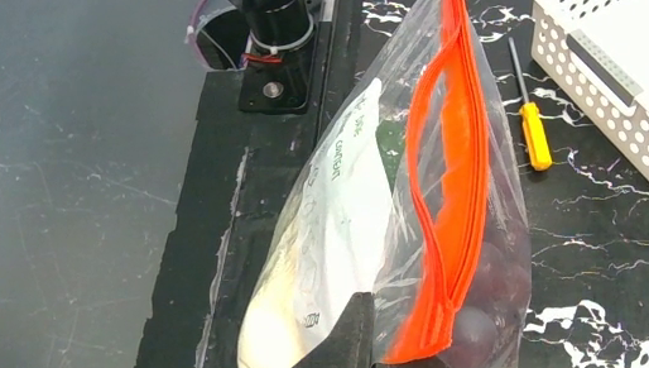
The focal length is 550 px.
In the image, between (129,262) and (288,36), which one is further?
(288,36)

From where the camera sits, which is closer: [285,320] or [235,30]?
[285,320]

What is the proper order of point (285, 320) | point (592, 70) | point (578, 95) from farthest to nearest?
point (578, 95) > point (592, 70) > point (285, 320)

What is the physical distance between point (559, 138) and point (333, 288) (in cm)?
38.8

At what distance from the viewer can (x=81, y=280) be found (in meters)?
0.491

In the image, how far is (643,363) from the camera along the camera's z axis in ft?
1.197

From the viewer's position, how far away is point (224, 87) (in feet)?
1.920

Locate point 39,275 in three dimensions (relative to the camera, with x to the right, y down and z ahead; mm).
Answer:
(-250, 82, 503)

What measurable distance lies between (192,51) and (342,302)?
1.712ft

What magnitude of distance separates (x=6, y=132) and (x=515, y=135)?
51.6cm

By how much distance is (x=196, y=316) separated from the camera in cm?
45.1

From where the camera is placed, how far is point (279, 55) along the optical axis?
1.869ft

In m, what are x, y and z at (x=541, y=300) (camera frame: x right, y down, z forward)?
(0.168, 0.090, 0.405)

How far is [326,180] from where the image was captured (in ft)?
0.648

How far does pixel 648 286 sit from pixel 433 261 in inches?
14.21

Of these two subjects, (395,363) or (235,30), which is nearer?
(395,363)

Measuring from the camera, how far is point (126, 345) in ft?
1.474

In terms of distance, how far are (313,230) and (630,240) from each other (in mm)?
340

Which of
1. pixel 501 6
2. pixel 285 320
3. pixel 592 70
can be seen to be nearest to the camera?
pixel 285 320

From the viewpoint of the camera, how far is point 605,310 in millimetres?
391

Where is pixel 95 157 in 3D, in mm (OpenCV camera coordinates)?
(-223, -24, 566)

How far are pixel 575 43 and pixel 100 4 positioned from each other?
1.787 ft

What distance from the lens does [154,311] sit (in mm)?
461
